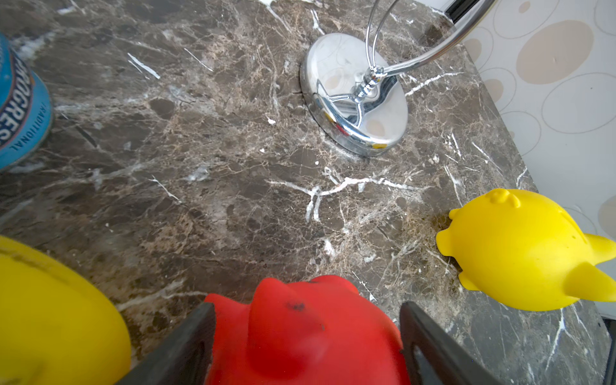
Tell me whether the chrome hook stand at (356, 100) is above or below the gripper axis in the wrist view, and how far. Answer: 6.5 cm up
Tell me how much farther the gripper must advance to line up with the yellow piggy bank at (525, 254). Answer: 7.9 cm
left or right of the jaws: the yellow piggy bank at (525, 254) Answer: right
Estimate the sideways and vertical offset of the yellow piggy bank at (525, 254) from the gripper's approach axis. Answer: 18.8 cm right and 4.0 cm down
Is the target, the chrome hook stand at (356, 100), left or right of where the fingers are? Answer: right
